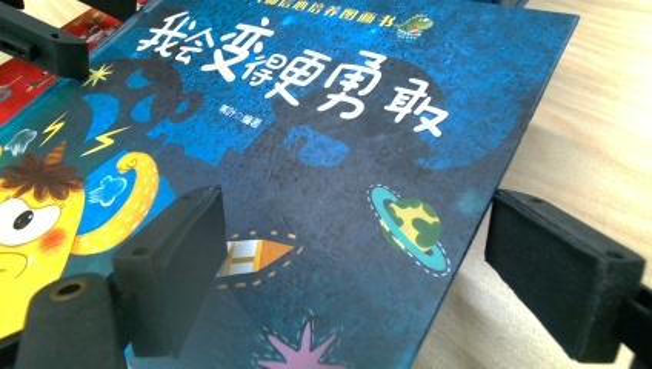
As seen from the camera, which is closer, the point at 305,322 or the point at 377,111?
the point at 305,322

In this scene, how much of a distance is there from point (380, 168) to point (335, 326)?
4.4 cm

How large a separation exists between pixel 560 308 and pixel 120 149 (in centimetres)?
15.0

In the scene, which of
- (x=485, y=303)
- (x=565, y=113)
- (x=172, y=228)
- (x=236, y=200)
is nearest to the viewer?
(x=172, y=228)

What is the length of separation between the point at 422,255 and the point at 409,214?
0.037 feet

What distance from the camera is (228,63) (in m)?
0.15

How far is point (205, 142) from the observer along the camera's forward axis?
121 mm

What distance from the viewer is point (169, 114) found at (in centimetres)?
14.0

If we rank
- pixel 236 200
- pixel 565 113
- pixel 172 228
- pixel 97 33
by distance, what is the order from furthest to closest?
1. pixel 97 33
2. pixel 565 113
3. pixel 236 200
4. pixel 172 228

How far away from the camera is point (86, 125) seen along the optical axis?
0.490ft

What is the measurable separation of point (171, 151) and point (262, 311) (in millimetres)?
73

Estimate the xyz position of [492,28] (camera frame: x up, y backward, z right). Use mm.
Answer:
(58, -123, 62)

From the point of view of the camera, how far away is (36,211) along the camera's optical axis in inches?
4.75

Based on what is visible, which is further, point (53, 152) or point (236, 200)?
point (53, 152)

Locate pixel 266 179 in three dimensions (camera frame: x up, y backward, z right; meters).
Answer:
(0.001, -0.101, -0.018)

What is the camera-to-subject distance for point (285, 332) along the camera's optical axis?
0.08m

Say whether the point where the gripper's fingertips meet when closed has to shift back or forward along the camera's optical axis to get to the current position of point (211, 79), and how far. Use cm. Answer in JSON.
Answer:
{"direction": "forward", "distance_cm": 3.7}

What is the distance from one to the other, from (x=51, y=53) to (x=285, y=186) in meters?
0.14

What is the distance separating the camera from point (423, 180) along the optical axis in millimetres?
90

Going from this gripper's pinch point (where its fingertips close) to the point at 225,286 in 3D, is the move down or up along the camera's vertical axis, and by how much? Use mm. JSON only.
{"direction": "down", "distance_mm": 20}

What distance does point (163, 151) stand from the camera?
0.12 metres

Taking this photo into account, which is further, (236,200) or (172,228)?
(236,200)

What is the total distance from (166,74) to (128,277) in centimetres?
13.2

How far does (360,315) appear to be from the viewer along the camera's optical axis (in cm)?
7.5

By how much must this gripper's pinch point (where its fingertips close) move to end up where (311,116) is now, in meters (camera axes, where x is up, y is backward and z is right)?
(0.030, -0.002, -0.014)

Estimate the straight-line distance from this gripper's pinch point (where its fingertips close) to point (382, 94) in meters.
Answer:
0.04

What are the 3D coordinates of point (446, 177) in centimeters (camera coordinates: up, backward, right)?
(0.2, -8.9, 3.2)
